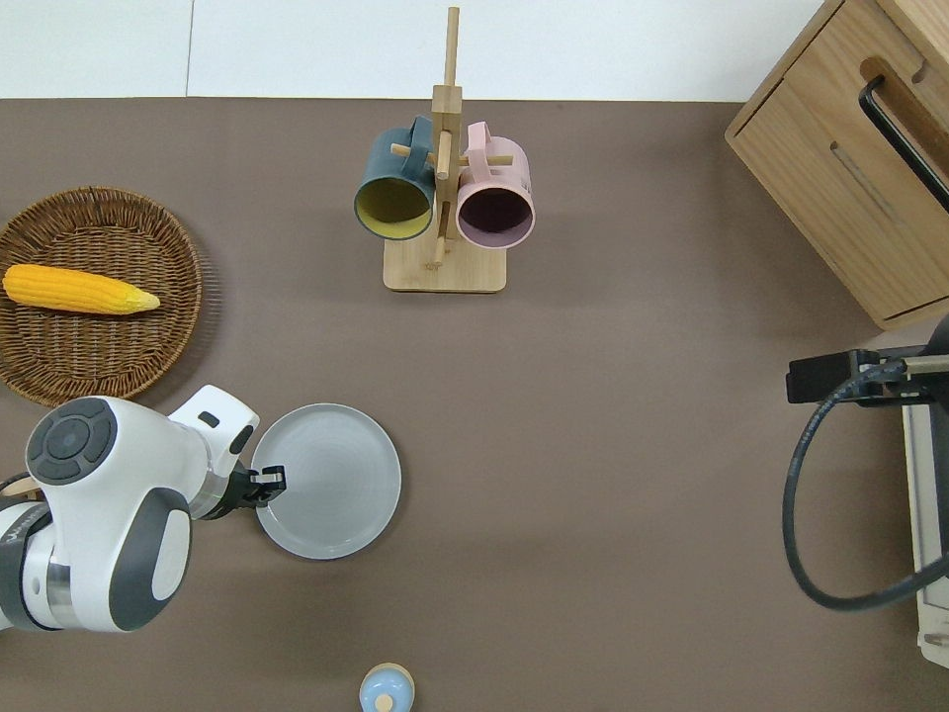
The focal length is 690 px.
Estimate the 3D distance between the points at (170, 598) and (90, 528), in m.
0.091
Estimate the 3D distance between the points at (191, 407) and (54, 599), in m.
0.206
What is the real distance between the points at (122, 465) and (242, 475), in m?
0.206
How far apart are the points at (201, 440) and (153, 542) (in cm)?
12.2
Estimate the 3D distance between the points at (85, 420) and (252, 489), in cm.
25.5
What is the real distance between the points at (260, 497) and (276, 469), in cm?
6.6
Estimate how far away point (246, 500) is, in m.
0.745
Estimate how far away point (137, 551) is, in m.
0.512
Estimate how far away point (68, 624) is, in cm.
51.0
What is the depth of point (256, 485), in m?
0.731
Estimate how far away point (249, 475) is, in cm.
72.2
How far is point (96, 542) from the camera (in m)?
0.499
